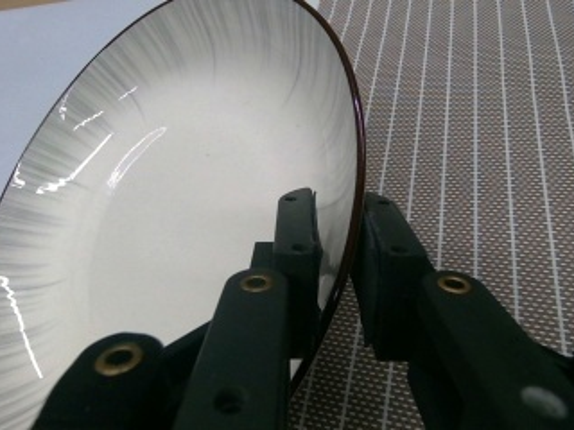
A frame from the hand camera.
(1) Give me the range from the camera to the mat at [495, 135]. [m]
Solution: approximately 0.166 m
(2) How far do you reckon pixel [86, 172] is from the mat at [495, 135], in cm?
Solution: approximately 19.0 cm
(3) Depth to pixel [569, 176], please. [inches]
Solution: approximately 5.8 in
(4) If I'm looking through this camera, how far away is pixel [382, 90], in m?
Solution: approximately 0.201 m
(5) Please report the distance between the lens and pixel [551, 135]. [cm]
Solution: approximately 15.9 cm
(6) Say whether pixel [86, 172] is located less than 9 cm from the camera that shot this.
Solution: no
